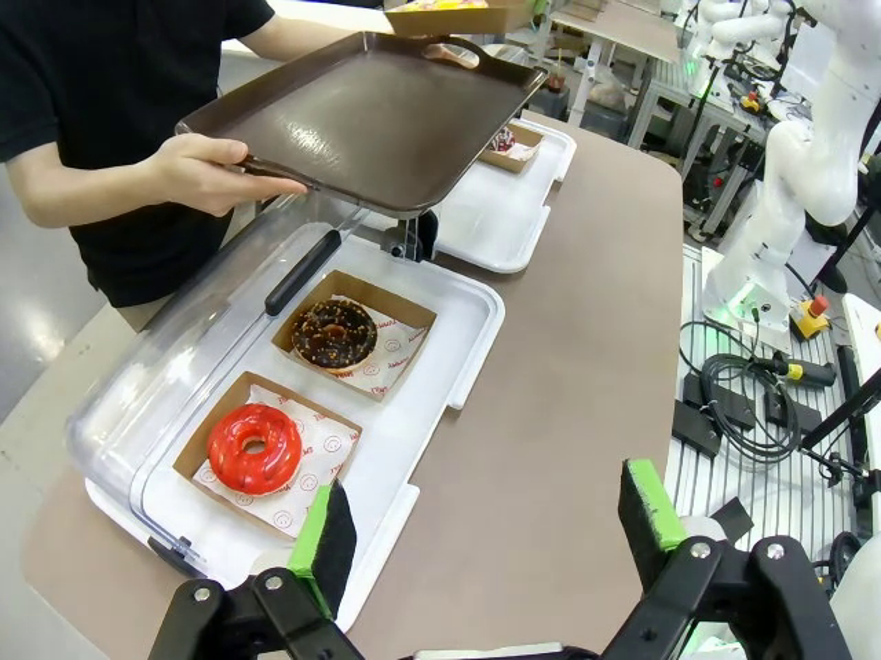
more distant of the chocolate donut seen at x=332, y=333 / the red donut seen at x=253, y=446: chocolate donut
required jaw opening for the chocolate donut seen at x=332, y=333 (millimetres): 94
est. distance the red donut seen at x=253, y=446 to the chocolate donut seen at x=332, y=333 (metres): 0.151
